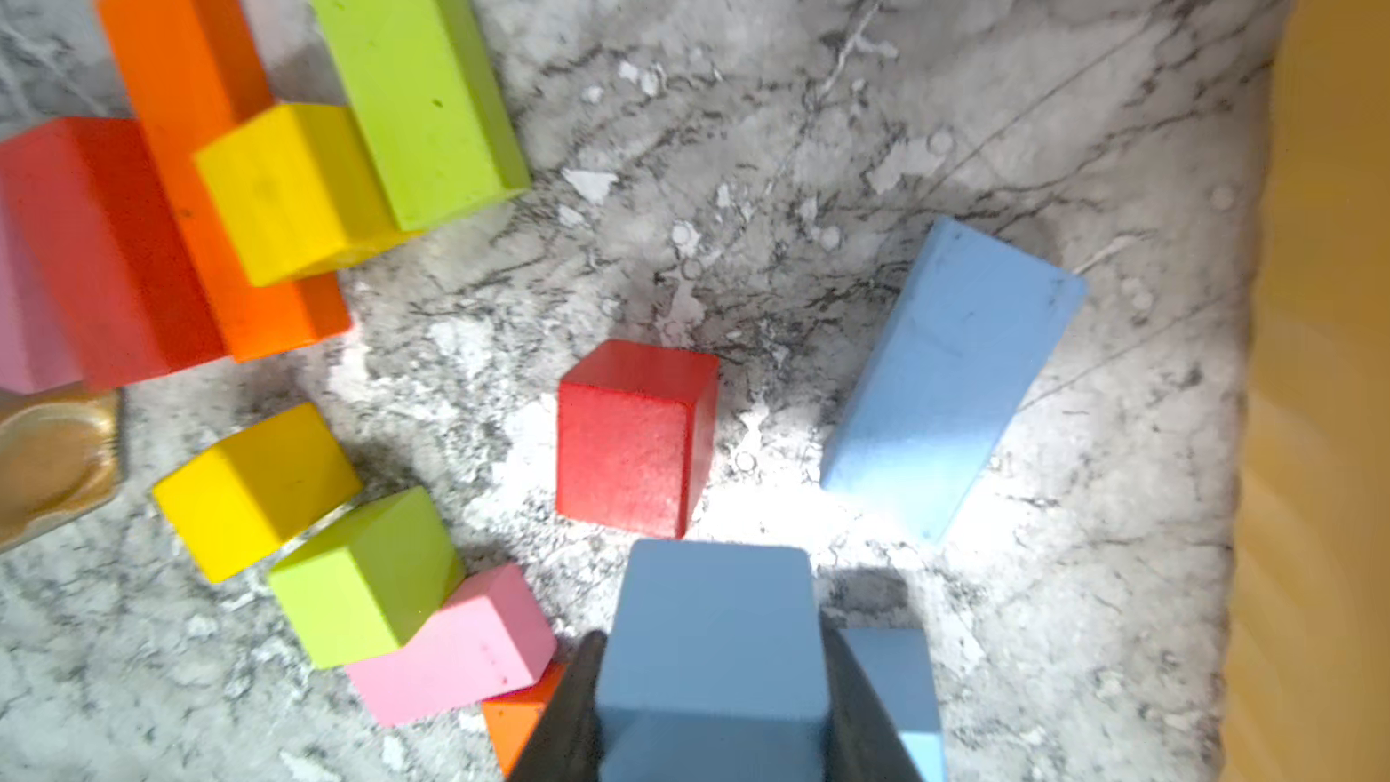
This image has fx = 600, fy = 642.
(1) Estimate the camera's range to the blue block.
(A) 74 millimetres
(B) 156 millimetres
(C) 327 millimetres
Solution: (A) 74 millimetres
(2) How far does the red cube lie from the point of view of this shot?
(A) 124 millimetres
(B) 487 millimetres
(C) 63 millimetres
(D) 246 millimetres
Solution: (A) 124 millimetres
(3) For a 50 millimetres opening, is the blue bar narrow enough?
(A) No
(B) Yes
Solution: (B) Yes
